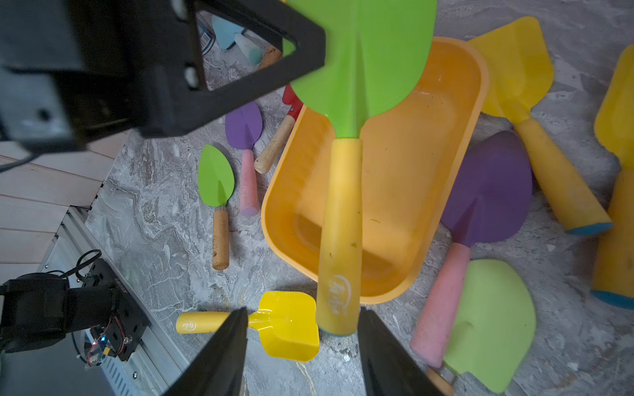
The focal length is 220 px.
In this image, the depth of the shovel at (341, 179) is roughly 121 mm.
The distance of the shovel at (341, 179) from the pink handle at (442, 303) is about 163 mm.
The pink handle at (442, 303) appears at a camera distance of 199 mm.
